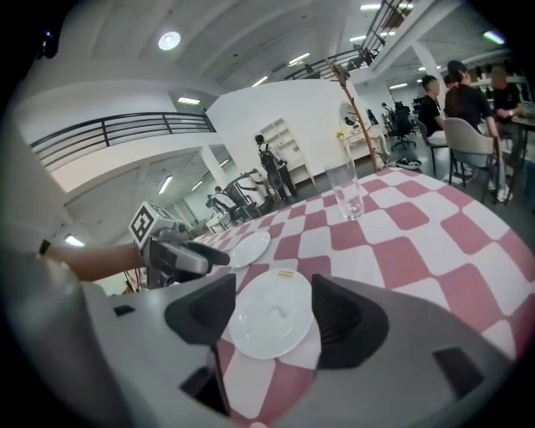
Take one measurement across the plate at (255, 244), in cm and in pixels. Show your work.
Real size ≈ 15.4 cm
Edges: (231, 267), (267, 231)
Size in the image = √((267 - 231)² + (267 - 231)²) = 51 px
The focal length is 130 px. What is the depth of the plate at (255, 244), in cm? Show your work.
Depth = focal length · real size / size in the image = 130 · 15.4 / 51 = 39.3 cm
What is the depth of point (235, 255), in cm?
39.1
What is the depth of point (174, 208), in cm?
487.7
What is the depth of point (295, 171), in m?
3.525
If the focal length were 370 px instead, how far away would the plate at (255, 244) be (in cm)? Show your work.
Depth = focal length · real size / size in the image = 370 · 15.4 / 51 = 111.7 cm
